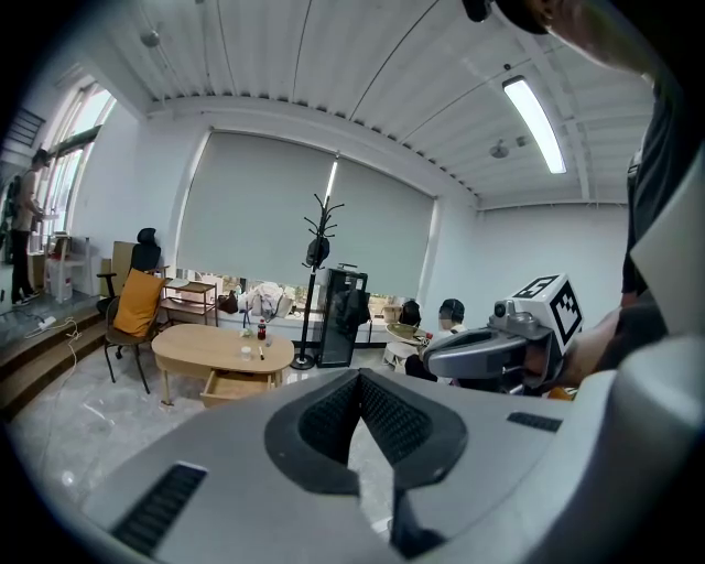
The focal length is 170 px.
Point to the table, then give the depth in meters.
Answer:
(219, 350), 0.849 meters

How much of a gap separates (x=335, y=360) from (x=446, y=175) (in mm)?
3097

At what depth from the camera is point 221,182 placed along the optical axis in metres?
1.504

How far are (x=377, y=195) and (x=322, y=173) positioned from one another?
81.0 cm

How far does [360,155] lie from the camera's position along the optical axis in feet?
6.228

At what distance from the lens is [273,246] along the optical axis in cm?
186.3

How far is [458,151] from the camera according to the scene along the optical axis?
64.56 inches

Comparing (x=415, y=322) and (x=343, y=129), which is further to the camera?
(x=415, y=322)

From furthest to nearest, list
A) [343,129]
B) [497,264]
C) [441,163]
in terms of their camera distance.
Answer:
1. [497,264]
2. [441,163]
3. [343,129]

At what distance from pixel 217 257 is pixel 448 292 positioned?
11.303ft

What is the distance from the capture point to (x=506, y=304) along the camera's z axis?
0.166 meters

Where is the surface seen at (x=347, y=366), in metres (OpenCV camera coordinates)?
(-0.096, 0.943, 1.781)

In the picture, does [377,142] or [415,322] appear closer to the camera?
[377,142]

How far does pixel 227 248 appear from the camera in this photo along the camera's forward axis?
65.77 inches

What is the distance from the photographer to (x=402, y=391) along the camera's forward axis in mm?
78

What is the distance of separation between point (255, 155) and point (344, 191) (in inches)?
48.86

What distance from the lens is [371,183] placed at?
213.1cm

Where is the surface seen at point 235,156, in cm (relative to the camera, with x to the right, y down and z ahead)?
(-149.4, -157.3, 149.1)
